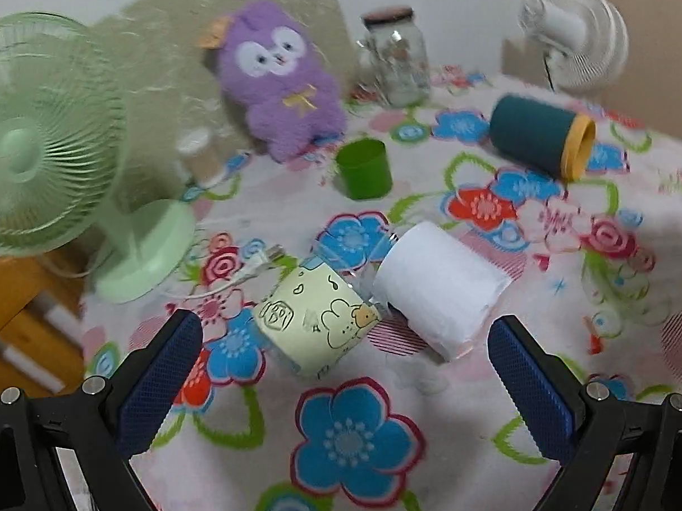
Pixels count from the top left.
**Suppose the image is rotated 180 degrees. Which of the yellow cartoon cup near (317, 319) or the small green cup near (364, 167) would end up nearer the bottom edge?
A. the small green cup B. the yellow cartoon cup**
A

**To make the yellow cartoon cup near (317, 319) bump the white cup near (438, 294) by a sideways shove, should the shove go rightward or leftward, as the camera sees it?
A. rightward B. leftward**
A

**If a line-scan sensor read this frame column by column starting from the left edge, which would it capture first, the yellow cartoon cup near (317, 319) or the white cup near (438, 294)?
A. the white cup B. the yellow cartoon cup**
B

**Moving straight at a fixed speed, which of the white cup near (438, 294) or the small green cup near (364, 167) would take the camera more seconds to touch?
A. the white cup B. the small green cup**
B

